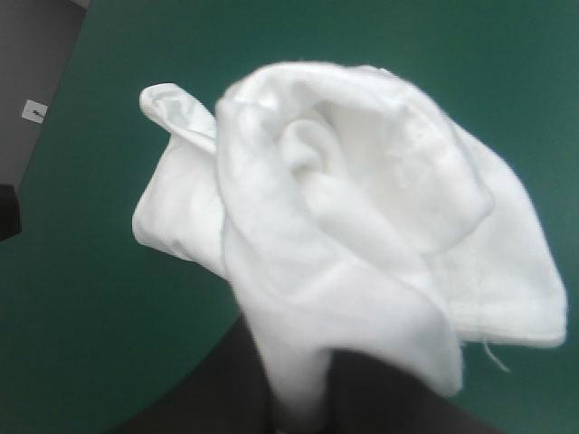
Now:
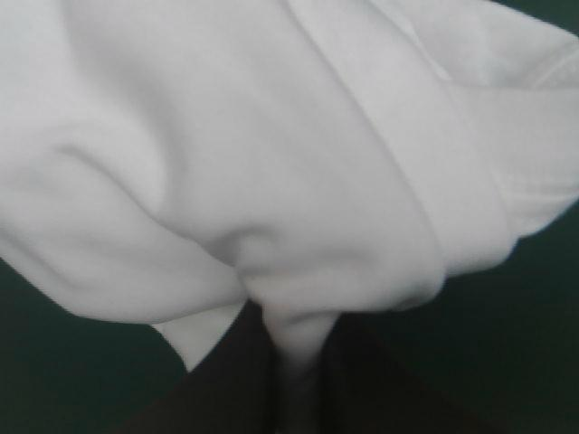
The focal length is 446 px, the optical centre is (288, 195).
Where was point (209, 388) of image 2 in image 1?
on the gripper
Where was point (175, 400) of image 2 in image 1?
on the gripper
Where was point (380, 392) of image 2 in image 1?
on the gripper
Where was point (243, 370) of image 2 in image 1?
on the gripper
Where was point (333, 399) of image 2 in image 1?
on the gripper
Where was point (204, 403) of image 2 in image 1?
on the gripper
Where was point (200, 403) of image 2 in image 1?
on the gripper
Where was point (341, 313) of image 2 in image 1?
on the gripper
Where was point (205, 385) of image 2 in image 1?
on the gripper
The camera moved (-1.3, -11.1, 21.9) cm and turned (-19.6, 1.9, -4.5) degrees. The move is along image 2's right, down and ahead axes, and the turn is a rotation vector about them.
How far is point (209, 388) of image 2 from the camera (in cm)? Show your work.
Match in image 1: it moves with the camera, so can't triangulate
Depth by eye ≈ 7.2 cm
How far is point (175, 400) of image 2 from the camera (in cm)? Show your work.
Match in image 1: it moves with the camera, so can't triangulate
Depth by eye ≈ 6.8 cm
